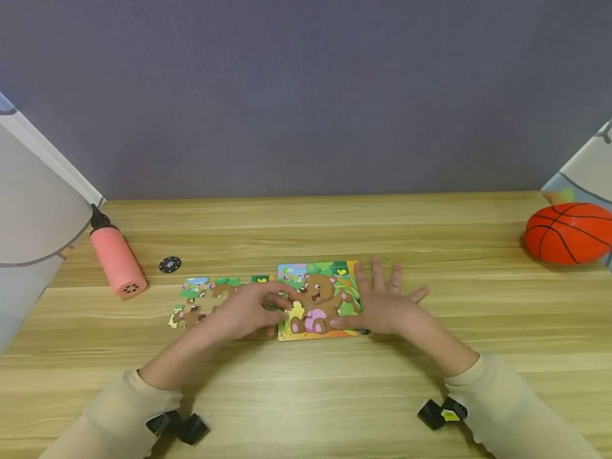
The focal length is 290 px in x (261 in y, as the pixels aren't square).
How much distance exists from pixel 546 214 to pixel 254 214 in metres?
0.54

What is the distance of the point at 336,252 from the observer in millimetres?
550

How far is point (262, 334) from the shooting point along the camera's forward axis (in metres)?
0.43

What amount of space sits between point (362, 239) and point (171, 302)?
364 mm

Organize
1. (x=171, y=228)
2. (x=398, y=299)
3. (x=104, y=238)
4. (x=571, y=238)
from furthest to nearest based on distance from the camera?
(x=171, y=228), (x=104, y=238), (x=571, y=238), (x=398, y=299)

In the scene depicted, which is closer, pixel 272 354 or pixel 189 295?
pixel 272 354

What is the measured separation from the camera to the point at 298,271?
519 mm

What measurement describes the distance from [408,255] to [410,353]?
0.636 feet

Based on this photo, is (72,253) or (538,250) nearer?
(538,250)

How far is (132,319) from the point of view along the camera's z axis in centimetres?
46.5

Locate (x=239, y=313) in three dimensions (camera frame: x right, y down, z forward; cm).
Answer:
(-8.7, 12.0, 37.4)

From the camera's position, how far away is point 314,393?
1.275ft

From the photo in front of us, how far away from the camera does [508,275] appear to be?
50.0 cm

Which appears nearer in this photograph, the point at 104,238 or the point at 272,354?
the point at 272,354

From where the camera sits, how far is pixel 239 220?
60.4cm

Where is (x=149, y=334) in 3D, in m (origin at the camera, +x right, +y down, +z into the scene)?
(-0.242, 0.180, 0.448)

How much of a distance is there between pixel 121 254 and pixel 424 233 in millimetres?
567

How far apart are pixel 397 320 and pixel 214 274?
0.32 metres

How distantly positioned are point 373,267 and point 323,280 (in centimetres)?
9.2

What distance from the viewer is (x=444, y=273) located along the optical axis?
1.661 feet

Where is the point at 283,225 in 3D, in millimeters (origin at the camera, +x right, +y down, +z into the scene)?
(-46, -9, 593)

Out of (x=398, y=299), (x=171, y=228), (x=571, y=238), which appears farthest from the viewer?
(x=171, y=228)

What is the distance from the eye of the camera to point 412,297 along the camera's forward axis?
1.515 feet
